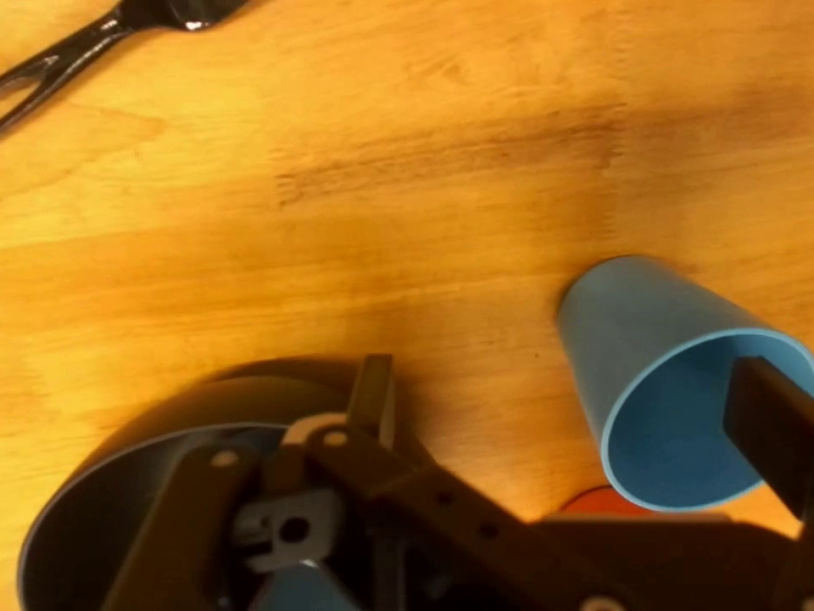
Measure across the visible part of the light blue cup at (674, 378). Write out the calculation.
Actual size ≈ 7.4 cm
Opposite edges: (613, 485), (721, 298)
Size in pixels = √((721 − 613)² + (485 − 298)²) = 216 px
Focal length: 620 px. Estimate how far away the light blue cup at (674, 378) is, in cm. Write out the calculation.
Depth = focal length × actual size / size in pixels = 620 × 7.4 / 216 = 21.2 cm
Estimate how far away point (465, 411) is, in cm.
29.6
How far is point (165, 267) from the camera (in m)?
0.242
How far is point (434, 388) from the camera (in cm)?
28.7
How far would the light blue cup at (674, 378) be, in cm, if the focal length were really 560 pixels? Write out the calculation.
Depth = focal length × actual size / size in pixels = 560 × 7.4 / 216 = 19.2 cm
